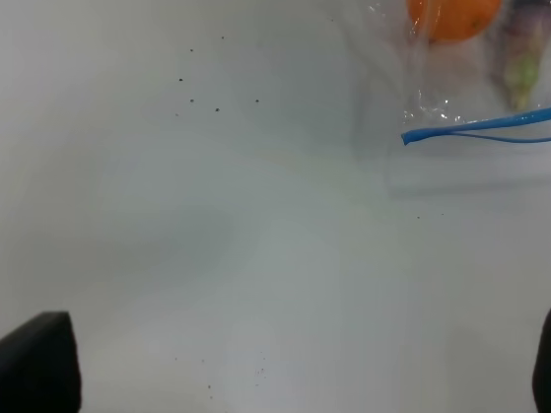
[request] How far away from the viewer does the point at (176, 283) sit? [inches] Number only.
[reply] 12.7
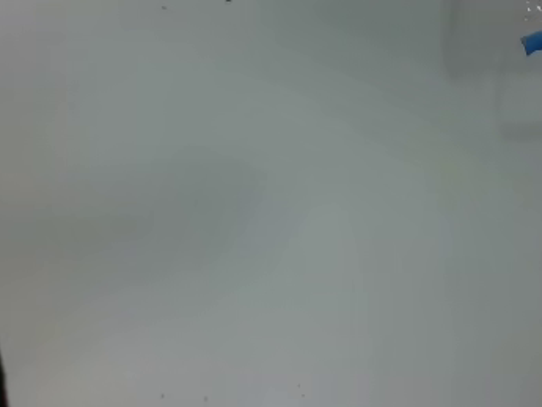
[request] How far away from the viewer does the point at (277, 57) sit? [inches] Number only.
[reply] 14.0
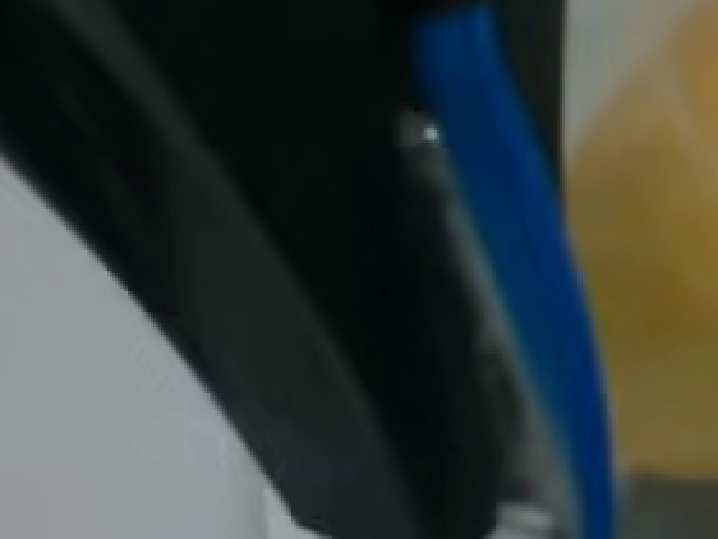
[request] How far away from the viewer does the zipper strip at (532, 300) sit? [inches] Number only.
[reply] 4.0
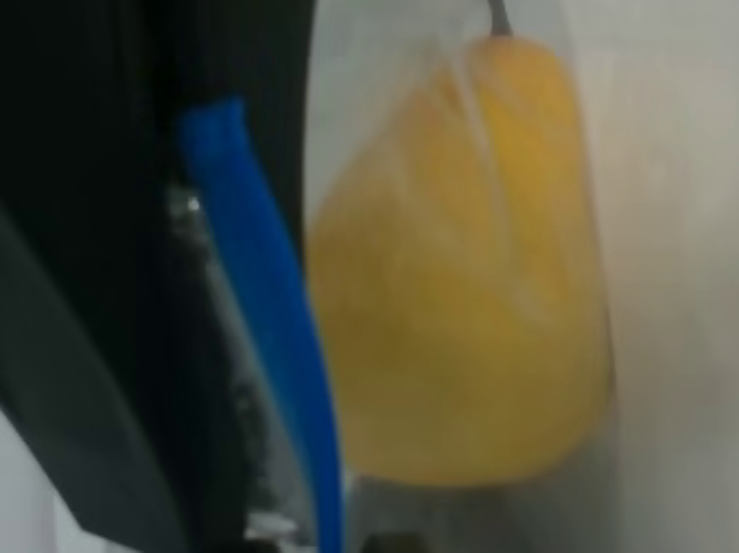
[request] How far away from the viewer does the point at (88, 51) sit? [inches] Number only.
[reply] 3.6
